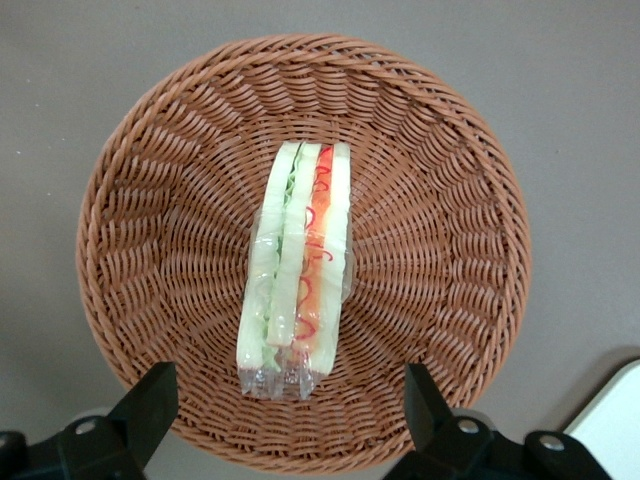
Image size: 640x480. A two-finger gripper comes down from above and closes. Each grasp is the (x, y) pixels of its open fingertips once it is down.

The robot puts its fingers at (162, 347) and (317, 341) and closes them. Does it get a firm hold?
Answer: No

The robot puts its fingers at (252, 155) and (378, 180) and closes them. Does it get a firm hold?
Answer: No

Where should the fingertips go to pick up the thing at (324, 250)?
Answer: [[221, 256], [371, 279]]

